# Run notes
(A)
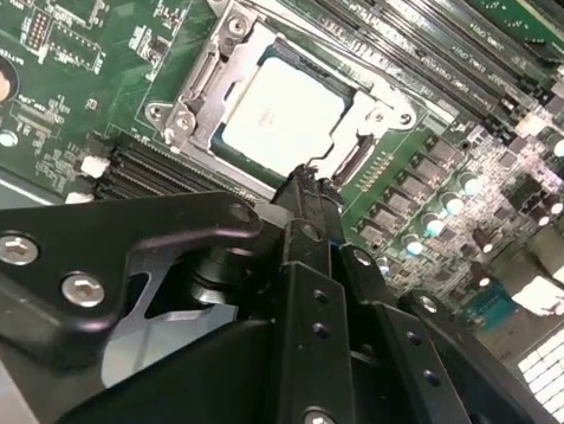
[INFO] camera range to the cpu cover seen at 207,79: 19.2 centimetres
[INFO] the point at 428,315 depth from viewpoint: 11.1 centimetres
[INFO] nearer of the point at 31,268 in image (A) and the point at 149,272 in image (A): the point at 31,268 in image (A)
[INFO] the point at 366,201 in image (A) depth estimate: 23.0 centimetres
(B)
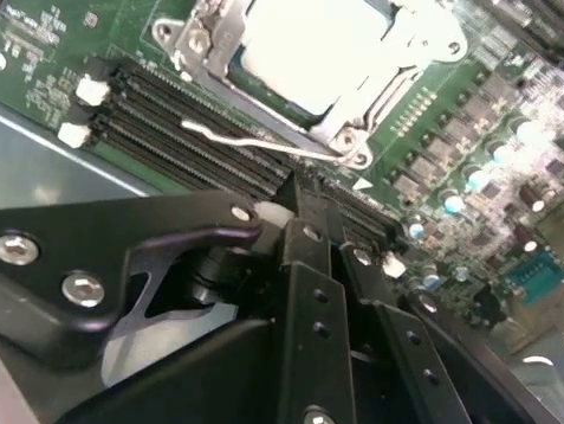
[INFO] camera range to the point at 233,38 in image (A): 18.4 centimetres
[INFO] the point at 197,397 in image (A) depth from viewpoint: 6.6 centimetres
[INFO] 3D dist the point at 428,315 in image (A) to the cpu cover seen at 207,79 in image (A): 13.0 centimetres
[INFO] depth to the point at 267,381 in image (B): 7.1 centimetres
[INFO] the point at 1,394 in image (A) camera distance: 6.4 centimetres
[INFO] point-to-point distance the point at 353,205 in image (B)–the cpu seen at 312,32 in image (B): 7.9 centimetres
